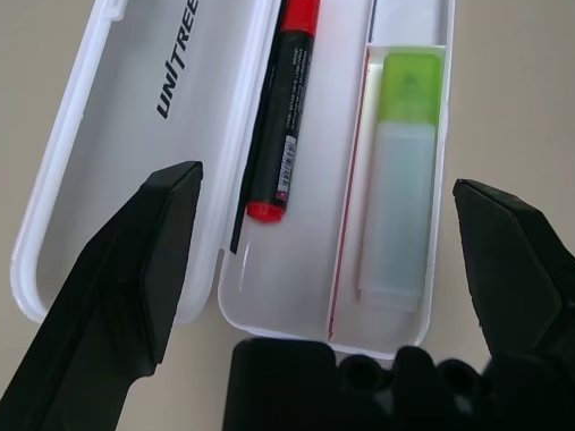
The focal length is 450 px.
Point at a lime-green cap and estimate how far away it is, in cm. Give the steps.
Location: (411, 75)
Edge pixels: (381, 85), (440, 90)
Span in the image = sqrt((440 - 381)^2 + (90 - 85)^2) = 59 px
Real span ≈ 2.6 cm
Distance from the camera = focal length * real span / span in the image = 450 * 2.6 / 59 = 19.8 cm
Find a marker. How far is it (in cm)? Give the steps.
Location: (280, 134)
Edge pixels: (269, 99), (301, 105)
Span in the image = sqrt((301 - 269)^2 + (105 - 99)^2) = 33 px
Real span ≈ 1.5 cm
Distance from the camera = focal length * real span / span in the image = 450 * 1.5 / 33 = 20.5 cm
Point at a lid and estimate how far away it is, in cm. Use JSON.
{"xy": [171, 86], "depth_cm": 17.2}
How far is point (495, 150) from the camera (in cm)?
19.7
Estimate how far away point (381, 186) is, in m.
0.196
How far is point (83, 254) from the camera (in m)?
0.083
